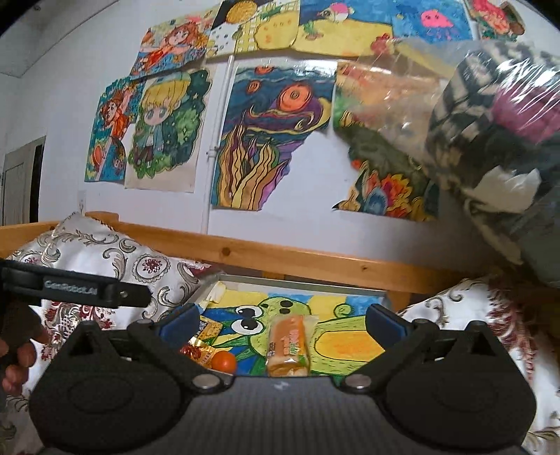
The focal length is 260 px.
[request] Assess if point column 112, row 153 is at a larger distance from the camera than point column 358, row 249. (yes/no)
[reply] yes
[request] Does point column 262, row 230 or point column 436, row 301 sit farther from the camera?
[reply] The more distant is point column 262, row 230.
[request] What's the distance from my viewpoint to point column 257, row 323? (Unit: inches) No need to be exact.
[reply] Looks like 17 inches.
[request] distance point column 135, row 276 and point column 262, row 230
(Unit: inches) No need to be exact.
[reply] ~12 inches
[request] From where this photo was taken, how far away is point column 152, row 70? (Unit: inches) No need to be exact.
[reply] Looks like 24 inches.
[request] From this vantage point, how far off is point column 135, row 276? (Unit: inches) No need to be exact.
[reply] It's 16 inches away.
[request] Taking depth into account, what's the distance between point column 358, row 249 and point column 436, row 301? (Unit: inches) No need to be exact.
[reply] About 9 inches.
